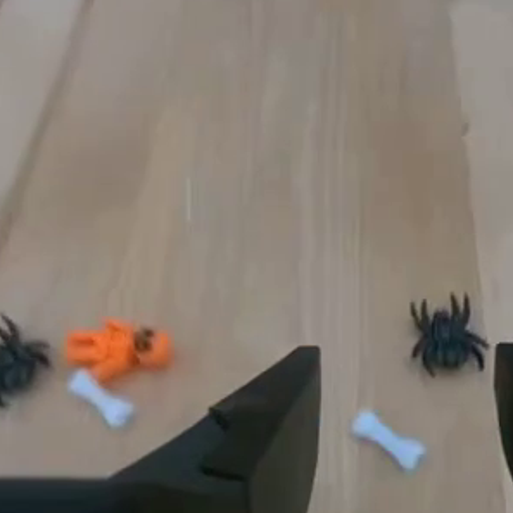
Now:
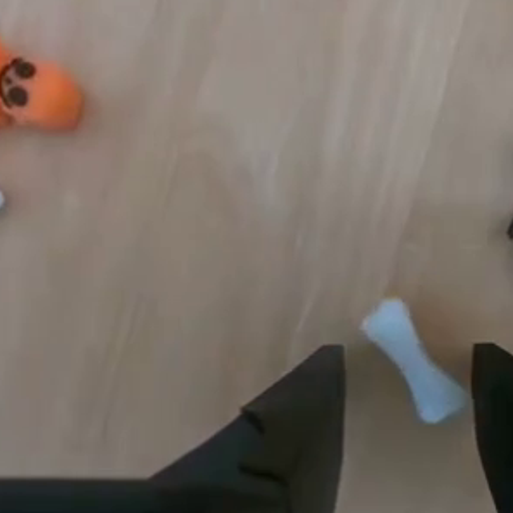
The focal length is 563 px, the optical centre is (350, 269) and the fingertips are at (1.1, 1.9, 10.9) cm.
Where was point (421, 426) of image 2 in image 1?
[404, 473]
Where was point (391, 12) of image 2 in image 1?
[323, 265]
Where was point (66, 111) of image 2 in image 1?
[166, 353]
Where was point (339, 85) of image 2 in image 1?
[305, 306]
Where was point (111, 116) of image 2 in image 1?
[187, 352]
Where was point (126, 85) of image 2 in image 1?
[194, 335]
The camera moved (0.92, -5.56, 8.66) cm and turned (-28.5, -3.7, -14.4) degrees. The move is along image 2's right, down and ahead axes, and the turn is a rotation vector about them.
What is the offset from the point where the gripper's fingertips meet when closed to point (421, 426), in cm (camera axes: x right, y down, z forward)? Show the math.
Match in image 1: (404, 473)
Lens distortion: small
Corrected for the turn = (404, 473) rotated by (28.5, 3.7, 14.4) degrees = (422, 198)
Parallax in y = 198 - 426 = -228 px
Pixels from centre = 198 - 269 = -71 px
Depth = (focal length · move down - pixels from centre · move ahead) / parallax = (563 · (-5.56) - (-71) · 8.66) / (-228) = (-3130.28 - (-614.86)) / (-228) = -2515.42 / (-228) = 11.0 cm
Right of the camera = (x - centre x) · depth / focal length = (421 - 350) · 11.0 / 563 = 1.4 cm
Down from the camera = (y - centre y) · depth / focal length = (426 - 269) · 11.0 / 563 = 3.1 cm
Offset = (right, down, depth) - fingertips = (1.4, 3.1, 11.0) - (1.1, 1.9, 10.9) = (0.3, 1.2, 0.1) cm
Would the fingertips close on that exact spot? maybe
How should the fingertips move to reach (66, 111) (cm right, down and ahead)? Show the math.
Match in image 1: (166, 353)
Lens distortion: small
Corrected for the turn = (166, 353) rotated by (28.5, 3.7, 14.4) degrees = (215, 20)
Parallax in x = 215 - 66 = 149 px
Pixels from centre = 215 - 350 = -135 px
Depth = (focal length · move right - pixels from centre · move ahead) / parallax = (563 · 0.92 - (-135) · 8.66) / 149 = (517.96 - (-1169.1)) / 149 = 1687.06 / 149 = 11.3 cm
Right of the camera = (x - centre x) · depth / focal length = (66 - 350) · 11.3 / 563 = -5.7 cm
Down from the camera = (y - centre y) · depth / focal length = (111 - 269) · 11.3 / 563 = -3.2 cm
Offset = (right, down, depth) - fingertips = (-5.7, -3.2, 11.3) - (1.1, 1.9, 10.9) = (-6.8, -5.1, 0.4) cm
Would the fingertips close on that exact spot? no
